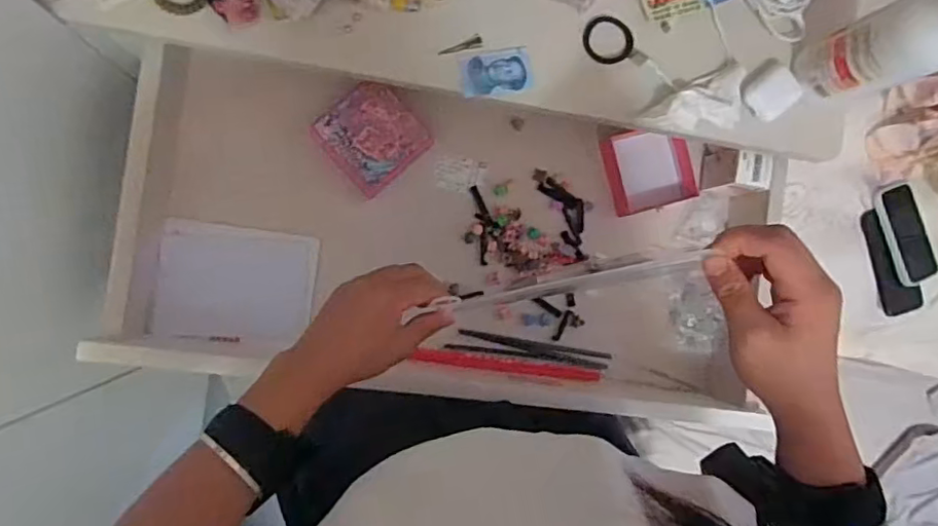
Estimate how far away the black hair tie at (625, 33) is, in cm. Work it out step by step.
Endpoints: (581, 39), (634, 40)
Physical span ≈ 5.2 cm
Apparent span = √((634 − 581)² + (40 − 39)²) = 53 px
Focal length ≈ 600 px
Depth = focal length × physical span ÷ apparent span = 600 × 5.2 ÷ 53 = 58.9 cm
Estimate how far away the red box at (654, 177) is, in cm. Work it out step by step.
Endpoints: (599, 126), (622, 217)
Physical span ≈ 10.9 cm
Apparent span = √((622 − 599)² + (217 − 126)²) = 94 px
Depth = focal length × physical span ÷ apparent span = 600 × 10.9 ÷ 94 = 69.6 cm
